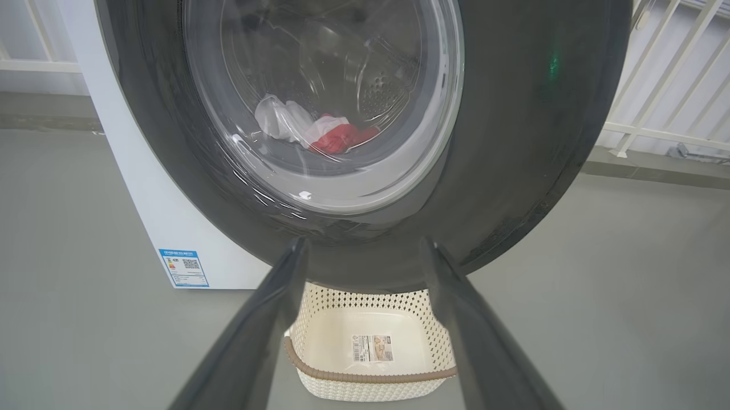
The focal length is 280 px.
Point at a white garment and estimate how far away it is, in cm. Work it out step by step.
Position in the image: (285, 121)
Opposite edges: (254, 110), (325, 133)
Size in the image = √((325 - 254)² + (133 - 110)²) = 75 px
True size ≈ 12.3 cm
Distance from the camera = focal length × true size / size in the image = 280 × 12.3 / 75 = 45.9 cm
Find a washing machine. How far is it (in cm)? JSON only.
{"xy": [358, 124], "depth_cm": 48.9}
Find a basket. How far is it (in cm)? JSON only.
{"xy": [366, 340], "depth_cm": 56.5}
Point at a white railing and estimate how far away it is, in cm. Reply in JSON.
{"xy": [61, 66], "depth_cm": 100.3}
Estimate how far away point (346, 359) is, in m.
0.531
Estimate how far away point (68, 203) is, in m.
0.788
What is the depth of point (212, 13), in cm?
32.6
